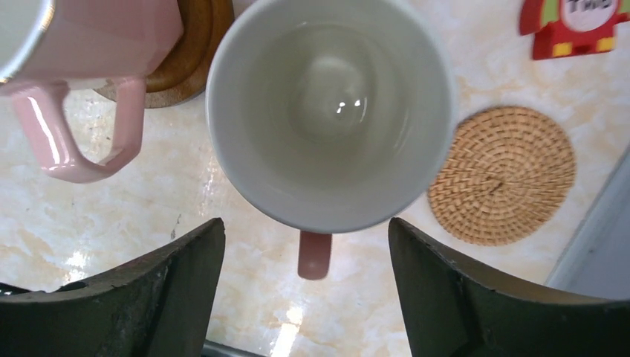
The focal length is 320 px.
[request] Explaining to a person looking back at the camera: is the red owl block near column 570, row 25 on their right or left relative to the handle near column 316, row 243?
[reply] Left
[request] Excluding the object nearer the left edge of the view, which one remains, the pink cup or the handle?
[reply] The handle
[request] If fog creeps into the image from the top edge, which of the pink cup or the handle is swallowed first?
[reply] The pink cup
[request] A sideways reach starts at the pink cup and ends at the red owl block near column 570, row 25. Which image direction is that, right or left?
[reply] Right
